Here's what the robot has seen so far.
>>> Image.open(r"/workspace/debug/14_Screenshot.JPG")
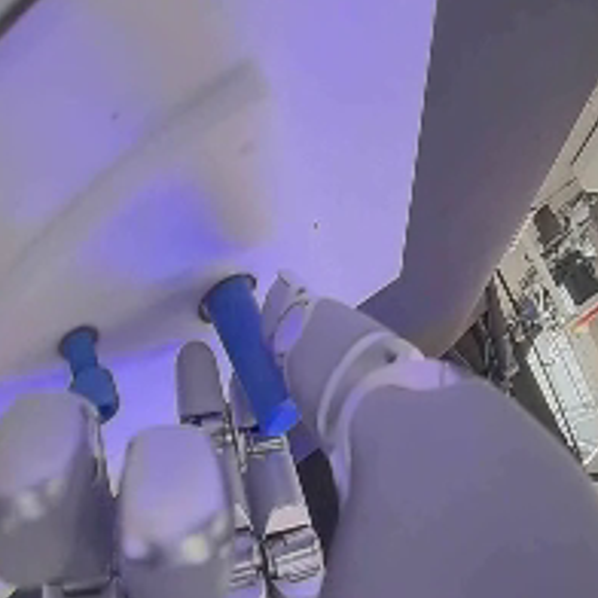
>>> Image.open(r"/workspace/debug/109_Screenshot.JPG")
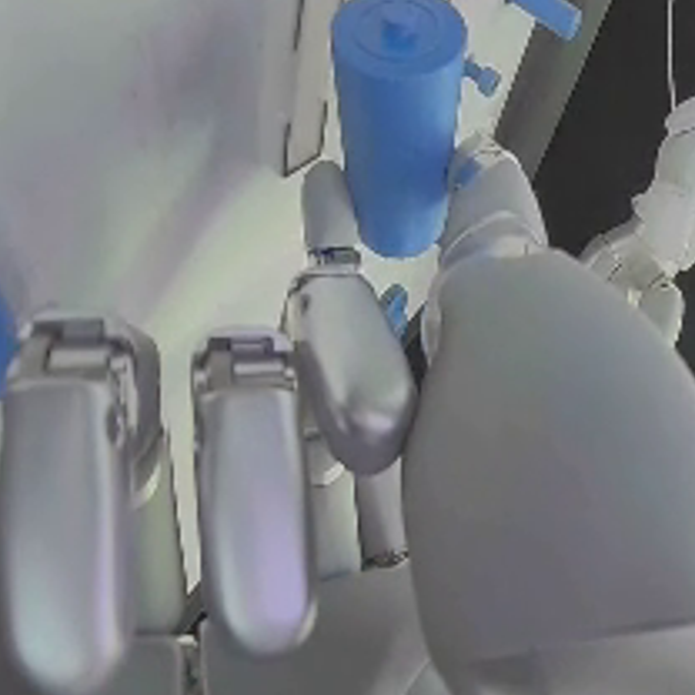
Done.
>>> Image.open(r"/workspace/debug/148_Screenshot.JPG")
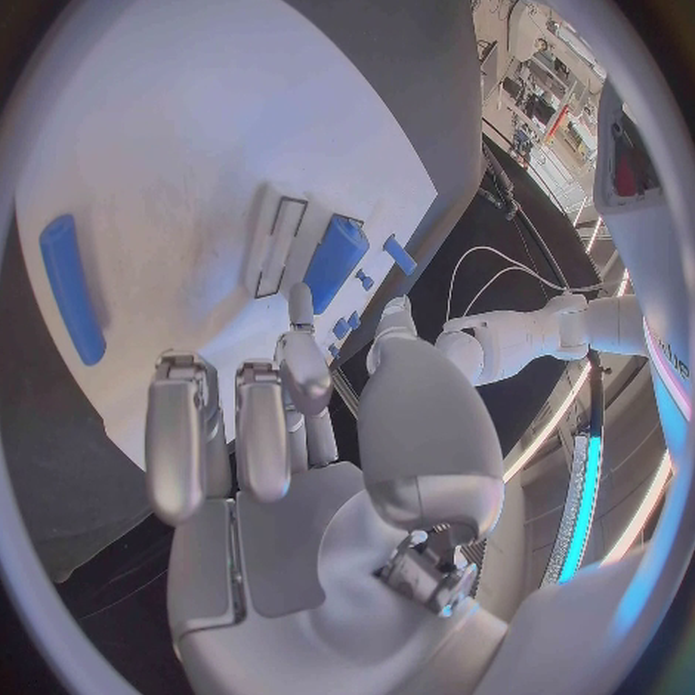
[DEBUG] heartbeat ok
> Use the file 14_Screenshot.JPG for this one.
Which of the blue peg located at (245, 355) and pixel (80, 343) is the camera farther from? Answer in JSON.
{"result": "blue peg located at (245, 355)"}
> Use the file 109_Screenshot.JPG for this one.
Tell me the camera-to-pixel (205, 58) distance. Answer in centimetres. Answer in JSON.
{"result_cm": 10.4}
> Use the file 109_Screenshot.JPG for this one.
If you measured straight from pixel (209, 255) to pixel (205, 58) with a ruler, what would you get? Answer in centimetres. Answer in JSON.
{"result_cm": 5.7}
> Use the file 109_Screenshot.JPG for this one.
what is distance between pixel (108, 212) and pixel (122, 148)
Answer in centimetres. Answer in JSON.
{"result_cm": 1.4}
